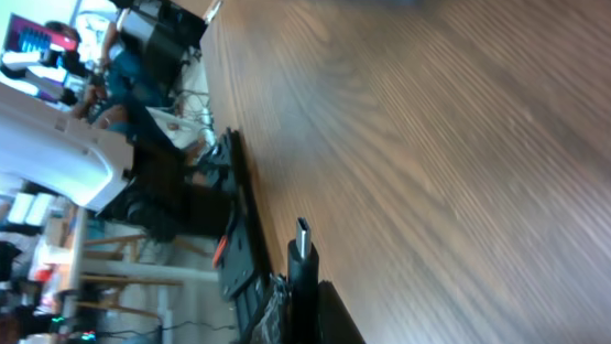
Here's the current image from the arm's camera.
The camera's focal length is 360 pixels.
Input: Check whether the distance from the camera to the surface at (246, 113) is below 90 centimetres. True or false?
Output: True
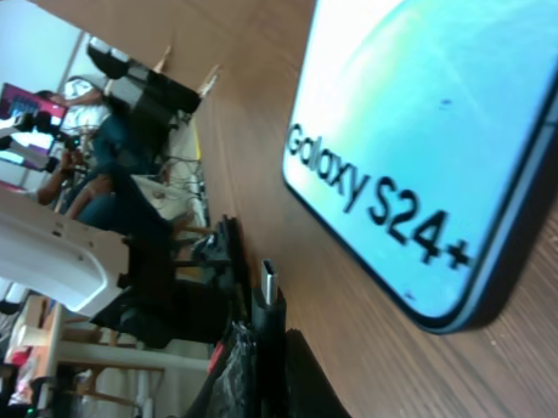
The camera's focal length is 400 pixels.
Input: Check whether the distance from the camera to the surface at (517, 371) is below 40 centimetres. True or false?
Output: True
